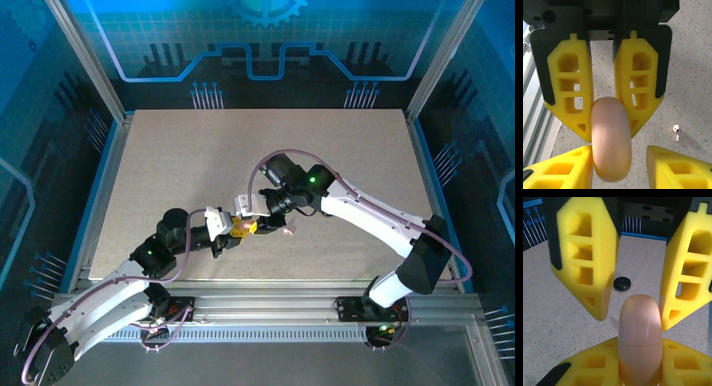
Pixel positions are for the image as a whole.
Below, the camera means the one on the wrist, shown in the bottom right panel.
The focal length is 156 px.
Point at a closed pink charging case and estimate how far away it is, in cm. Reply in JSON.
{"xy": [639, 318], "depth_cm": 6.4}
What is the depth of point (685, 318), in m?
0.345
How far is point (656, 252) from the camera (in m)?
0.596
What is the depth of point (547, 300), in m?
0.397
